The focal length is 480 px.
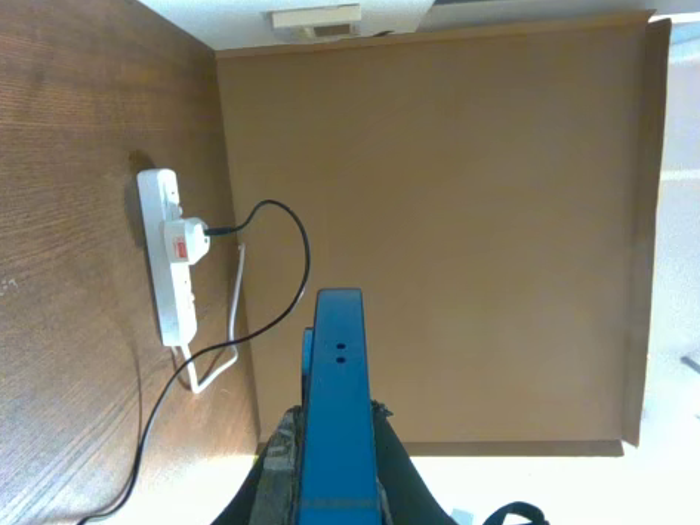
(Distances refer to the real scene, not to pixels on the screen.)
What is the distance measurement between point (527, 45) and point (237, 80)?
0.523 m

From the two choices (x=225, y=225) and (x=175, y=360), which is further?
(x=225, y=225)

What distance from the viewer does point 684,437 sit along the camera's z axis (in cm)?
264.7

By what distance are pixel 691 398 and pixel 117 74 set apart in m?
3.088

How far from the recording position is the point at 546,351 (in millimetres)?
975

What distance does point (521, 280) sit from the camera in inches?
37.04

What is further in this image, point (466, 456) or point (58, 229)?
point (466, 456)

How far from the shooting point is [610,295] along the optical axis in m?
0.942

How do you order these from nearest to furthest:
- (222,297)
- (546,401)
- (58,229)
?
(58,229), (222,297), (546,401)

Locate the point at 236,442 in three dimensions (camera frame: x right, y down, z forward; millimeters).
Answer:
(-204, 322, 850)

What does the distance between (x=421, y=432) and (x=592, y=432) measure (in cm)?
36.0

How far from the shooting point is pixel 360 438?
7.5cm

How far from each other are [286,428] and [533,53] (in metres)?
0.927

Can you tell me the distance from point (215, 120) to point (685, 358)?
2.721 metres

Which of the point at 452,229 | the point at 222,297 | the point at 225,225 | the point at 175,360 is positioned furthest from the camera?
the point at 452,229

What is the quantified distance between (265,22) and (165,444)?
1.925 feet

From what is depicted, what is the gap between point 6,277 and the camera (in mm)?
313

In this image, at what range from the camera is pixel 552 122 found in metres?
0.874

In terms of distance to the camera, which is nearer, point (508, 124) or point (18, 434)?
point (18, 434)

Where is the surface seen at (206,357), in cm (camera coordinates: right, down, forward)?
(-21.5, 14.2, 71.4)

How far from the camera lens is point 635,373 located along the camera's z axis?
0.963m

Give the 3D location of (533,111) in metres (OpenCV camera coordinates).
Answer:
(0.330, -0.272, 0.871)

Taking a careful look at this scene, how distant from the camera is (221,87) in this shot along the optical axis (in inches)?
34.69
